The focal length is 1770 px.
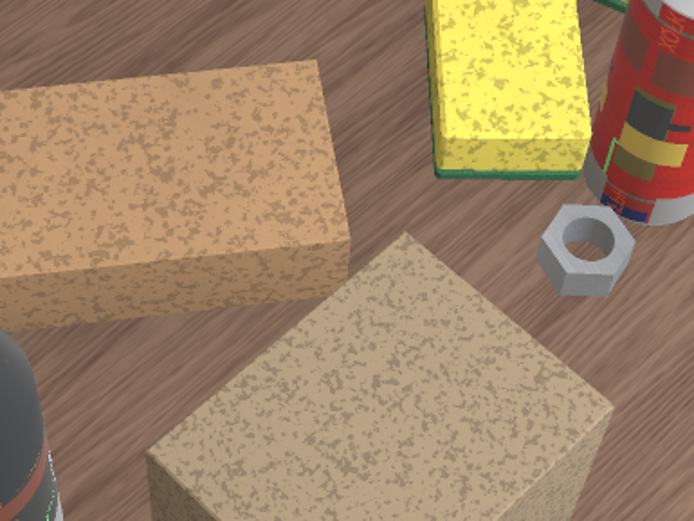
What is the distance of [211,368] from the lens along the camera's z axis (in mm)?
681

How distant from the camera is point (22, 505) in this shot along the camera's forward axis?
0.536 meters

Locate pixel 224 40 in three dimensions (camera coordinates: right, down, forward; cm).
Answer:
(-5.3, -9.5, 76.7)

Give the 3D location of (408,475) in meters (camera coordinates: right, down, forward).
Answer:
(0.019, 0.067, 0.553)

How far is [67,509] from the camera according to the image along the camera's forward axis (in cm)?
64.7

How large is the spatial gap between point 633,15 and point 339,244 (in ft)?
0.446

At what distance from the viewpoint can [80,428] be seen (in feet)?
2.181

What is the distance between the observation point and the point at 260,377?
569 mm

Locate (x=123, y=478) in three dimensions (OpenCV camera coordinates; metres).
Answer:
(-0.083, 0.081, 0.655)

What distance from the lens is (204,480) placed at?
54.8cm

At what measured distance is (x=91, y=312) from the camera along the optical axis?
68.2cm

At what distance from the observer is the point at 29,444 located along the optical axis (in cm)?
51.8

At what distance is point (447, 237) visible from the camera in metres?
0.719
